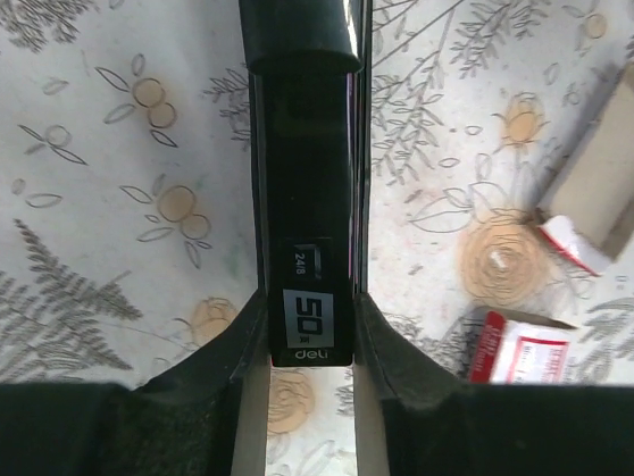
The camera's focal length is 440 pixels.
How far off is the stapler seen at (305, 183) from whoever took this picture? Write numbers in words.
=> Eleven centimetres.
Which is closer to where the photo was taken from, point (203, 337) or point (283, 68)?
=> Point (283, 68).
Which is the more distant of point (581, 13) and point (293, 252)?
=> Point (581, 13).
